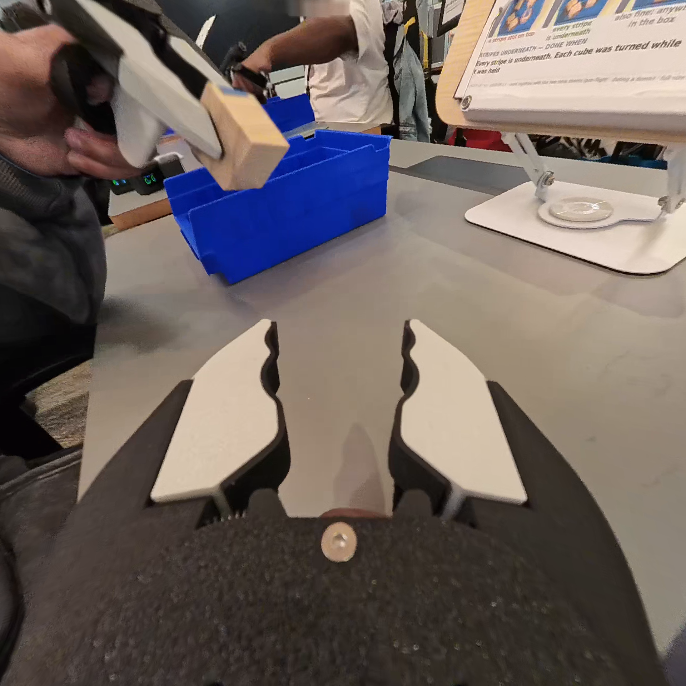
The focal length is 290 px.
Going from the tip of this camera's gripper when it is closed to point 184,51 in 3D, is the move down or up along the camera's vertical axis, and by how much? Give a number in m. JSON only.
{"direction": "up", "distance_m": 0.185}

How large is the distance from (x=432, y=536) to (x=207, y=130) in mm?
213

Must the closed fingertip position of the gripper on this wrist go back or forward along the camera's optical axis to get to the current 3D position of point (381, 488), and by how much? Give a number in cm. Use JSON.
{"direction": "forward", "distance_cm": 3.4}

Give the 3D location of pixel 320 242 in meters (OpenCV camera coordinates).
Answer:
(-0.033, -0.147, 0.422)

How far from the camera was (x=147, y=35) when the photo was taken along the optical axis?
186 mm

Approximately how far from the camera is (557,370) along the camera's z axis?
21.4 centimetres

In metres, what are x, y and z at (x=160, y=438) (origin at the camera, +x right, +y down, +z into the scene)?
(-0.045, 0.024, 0.071)

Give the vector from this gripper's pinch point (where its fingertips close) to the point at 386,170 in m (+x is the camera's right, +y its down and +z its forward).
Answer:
(0.062, -0.234, 0.264)

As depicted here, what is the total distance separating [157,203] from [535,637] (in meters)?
0.848

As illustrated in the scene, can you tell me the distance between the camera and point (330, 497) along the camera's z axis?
179mm

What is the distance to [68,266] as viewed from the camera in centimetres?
27.9

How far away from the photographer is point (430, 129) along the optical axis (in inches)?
50.46

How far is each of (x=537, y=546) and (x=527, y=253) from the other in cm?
34.9

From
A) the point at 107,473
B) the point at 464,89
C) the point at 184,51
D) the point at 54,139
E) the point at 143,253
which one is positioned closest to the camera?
the point at 107,473

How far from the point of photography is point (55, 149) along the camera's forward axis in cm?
21.8

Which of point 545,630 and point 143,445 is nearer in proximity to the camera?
point 545,630

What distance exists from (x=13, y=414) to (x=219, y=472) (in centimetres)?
50.6

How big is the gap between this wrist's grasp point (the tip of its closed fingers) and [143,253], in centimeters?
53.9

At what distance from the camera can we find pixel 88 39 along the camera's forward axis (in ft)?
0.470

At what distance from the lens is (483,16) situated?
0.294 metres

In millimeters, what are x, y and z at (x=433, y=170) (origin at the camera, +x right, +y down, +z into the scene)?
(180, -343, 571)

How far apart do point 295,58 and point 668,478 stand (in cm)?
128.6

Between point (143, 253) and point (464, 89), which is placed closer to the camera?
point (464, 89)

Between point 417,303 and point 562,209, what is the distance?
235 millimetres

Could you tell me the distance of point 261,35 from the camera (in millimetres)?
3011

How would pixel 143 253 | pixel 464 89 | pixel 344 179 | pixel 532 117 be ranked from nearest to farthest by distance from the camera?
pixel 532 117 → pixel 464 89 → pixel 344 179 → pixel 143 253

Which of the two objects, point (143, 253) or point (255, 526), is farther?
point (143, 253)
